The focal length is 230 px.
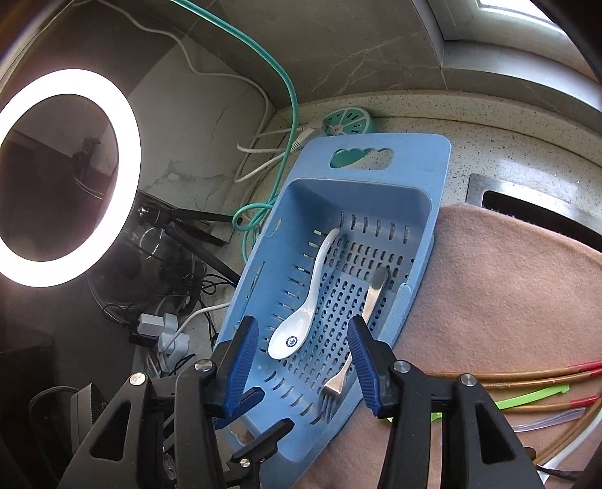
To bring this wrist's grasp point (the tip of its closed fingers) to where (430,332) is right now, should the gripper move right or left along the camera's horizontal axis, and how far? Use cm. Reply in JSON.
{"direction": "right", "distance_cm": 10.5}

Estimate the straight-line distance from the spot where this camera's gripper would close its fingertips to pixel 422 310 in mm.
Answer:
113

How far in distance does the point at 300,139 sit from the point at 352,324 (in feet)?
0.95

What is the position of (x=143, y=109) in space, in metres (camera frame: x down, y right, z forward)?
(-0.246, -0.257, 0.248)

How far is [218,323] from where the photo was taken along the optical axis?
0.39 m

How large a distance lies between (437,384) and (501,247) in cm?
15.4

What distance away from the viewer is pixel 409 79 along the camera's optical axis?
0.723ft

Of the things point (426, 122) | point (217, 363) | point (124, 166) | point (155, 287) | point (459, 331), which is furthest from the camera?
point (155, 287)

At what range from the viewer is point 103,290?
15.47 inches

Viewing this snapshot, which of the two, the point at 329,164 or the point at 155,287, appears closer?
the point at 329,164

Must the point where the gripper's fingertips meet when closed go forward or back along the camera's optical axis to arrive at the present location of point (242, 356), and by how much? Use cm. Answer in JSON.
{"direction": "back", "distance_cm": 4.0}

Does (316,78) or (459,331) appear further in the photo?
(316,78)

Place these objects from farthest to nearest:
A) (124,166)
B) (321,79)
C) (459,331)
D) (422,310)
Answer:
1. (321,79)
2. (124,166)
3. (422,310)
4. (459,331)

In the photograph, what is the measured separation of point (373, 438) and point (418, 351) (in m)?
0.09

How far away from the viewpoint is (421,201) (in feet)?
0.55

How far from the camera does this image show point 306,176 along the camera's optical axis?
24.6cm

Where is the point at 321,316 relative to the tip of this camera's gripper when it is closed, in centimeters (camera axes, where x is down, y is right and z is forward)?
(2.8, 2.1, 13.7)

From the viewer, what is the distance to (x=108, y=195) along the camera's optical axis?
0.20 metres

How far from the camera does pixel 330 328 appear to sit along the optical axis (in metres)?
0.26

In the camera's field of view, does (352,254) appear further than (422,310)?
Yes

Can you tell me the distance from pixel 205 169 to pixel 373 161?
1.014 feet

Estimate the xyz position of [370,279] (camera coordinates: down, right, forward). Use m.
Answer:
(0.019, 0.074, 0.243)

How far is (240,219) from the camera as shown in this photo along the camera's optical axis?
43.8 cm

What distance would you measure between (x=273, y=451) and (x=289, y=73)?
0.49 meters

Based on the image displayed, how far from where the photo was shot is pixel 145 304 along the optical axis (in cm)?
47.4

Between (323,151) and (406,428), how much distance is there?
26.2 centimetres

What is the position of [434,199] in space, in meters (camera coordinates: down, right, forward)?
(-0.046, 0.098, 0.149)
